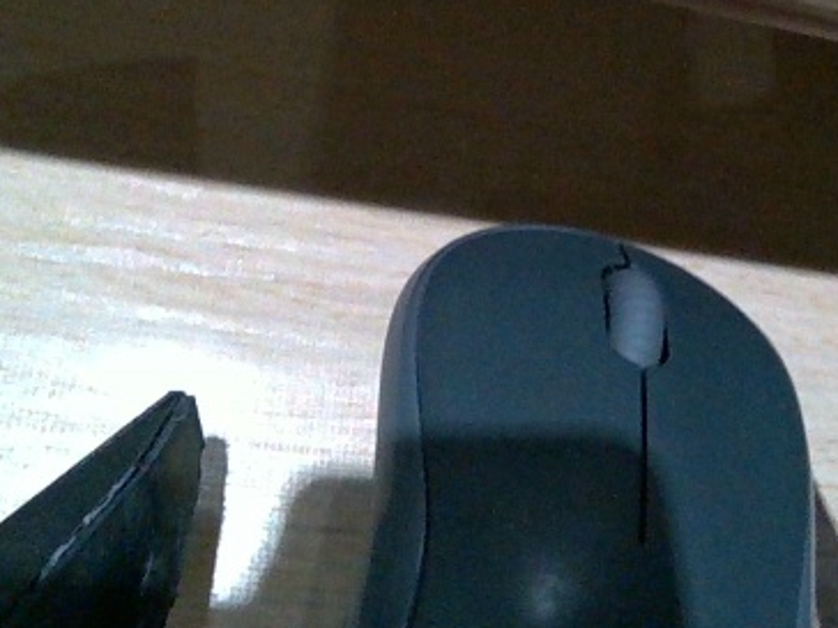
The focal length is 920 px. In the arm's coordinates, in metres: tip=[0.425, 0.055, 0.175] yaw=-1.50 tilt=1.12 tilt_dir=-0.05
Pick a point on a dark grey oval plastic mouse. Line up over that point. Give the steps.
Dark grey oval plastic mouse: pixel (588, 544)
Spot straight below the gripper: (562, 429)
Gap right in the picture ≈ 0.002 m
Gap up in the picture ≈ -0.012 m
Picture right, in the arm's axes = (cos(yaw), sin(yaw)) = (cos(-1.50), sin(-1.50)) = (0.071, -0.997)
Picture up, in the arm's axes = (-sin(yaw), cos(yaw)) = (0.997, 0.071)
Move = gap right * picture right + gap up * picture up = 0.002 * (0.071, -0.997) + (-0.012) * (0.997, 0.071) = (-0.012, -0.003) m
Goal = tip + move = (0.425, 0.055) + (-0.012, -0.003) = (0.413, 0.052) m
Distance to move = sqrt((-0.012)^2 + (-0.003)^2) = 0.012 m
Lined up already (within 0.02 m)? 0.012 < 0.02, so yes
